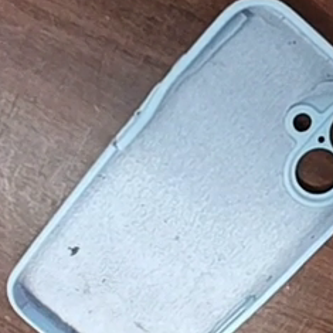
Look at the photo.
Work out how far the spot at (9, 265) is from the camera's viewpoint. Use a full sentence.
The picture puts the spot at (9, 265) at a depth of 18.7 cm.
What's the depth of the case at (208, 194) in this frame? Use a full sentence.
Looking through the camera, the case at (208, 194) is about 16.6 cm away.
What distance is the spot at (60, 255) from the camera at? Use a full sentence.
The picture puts the spot at (60, 255) at a depth of 18.1 cm.
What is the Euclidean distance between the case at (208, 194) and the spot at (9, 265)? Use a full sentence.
Taking depth into account, the case at (208, 194) and the spot at (9, 265) are 8.7 cm apart.
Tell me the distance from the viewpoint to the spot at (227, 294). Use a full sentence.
Seen from the camera, the spot at (227, 294) lies at a depth of 17.4 cm.
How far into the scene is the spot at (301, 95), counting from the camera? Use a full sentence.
In camera coordinates, the spot at (301, 95) has a depth of 15.2 cm.
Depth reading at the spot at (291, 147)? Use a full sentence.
In this image, the depth of the spot at (291, 147) is roughly 15.8 cm.
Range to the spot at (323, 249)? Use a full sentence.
Relative to the camera, the spot at (323, 249) sits at a depth of 16.9 cm.
